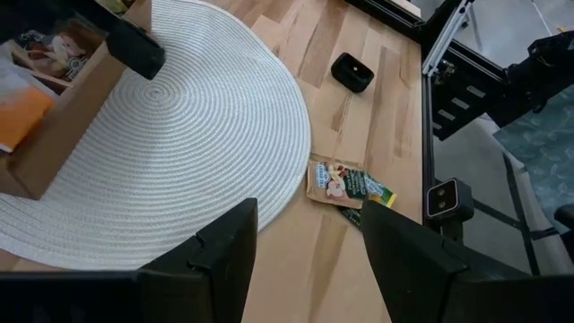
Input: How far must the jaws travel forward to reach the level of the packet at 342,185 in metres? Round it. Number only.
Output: 0.21
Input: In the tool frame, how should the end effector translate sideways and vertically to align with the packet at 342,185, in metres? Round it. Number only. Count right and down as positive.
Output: 0.05, 0.08
